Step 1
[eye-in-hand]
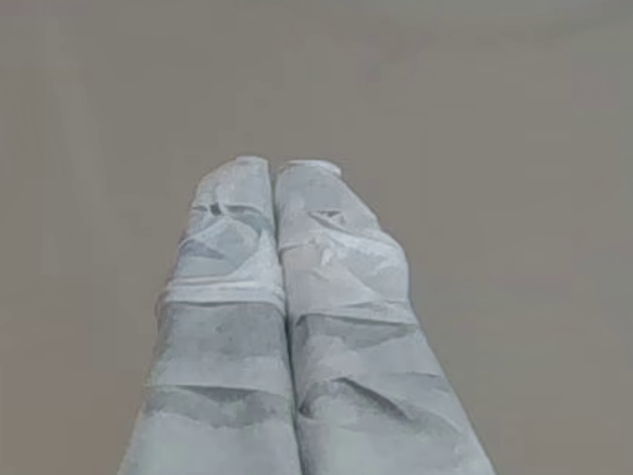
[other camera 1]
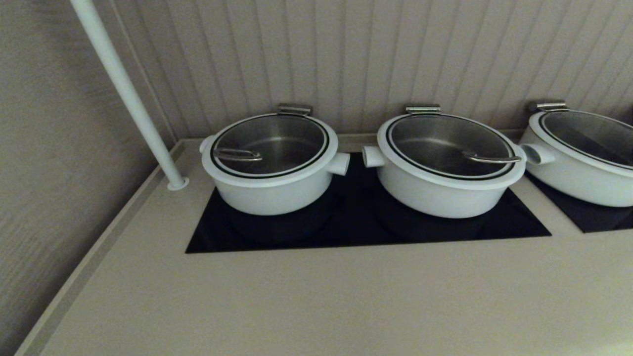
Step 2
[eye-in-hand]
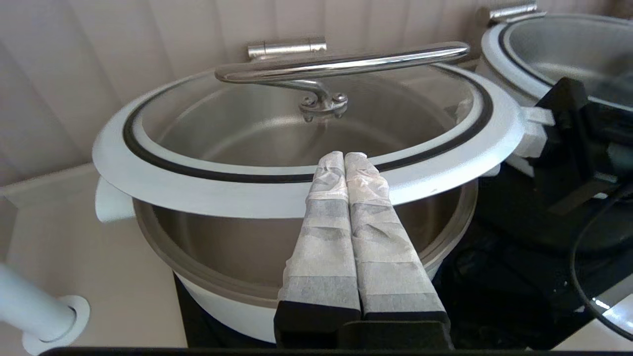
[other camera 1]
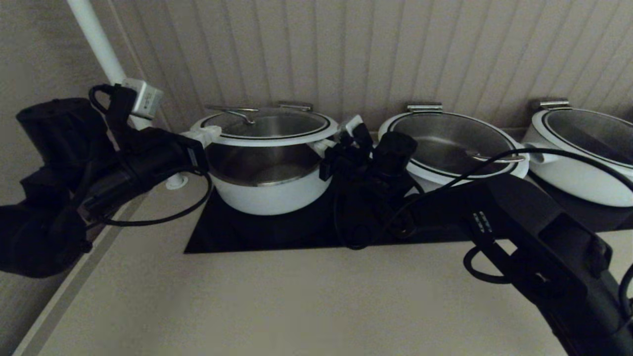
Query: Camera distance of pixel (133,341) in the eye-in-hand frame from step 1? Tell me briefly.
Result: Somewhere near 0.284 metres.
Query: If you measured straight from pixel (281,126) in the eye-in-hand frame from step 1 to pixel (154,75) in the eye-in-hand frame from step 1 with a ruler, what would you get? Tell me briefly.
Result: About 0.057 metres, straight-line.
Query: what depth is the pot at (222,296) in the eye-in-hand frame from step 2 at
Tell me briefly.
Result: Roughly 0.226 metres.
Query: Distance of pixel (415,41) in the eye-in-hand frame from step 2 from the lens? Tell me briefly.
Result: Estimated at 0.584 metres.
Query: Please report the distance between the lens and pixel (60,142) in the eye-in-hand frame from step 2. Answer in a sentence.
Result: That's 0.443 metres.
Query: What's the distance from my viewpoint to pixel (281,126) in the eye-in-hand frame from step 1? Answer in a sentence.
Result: That's 0.340 metres.
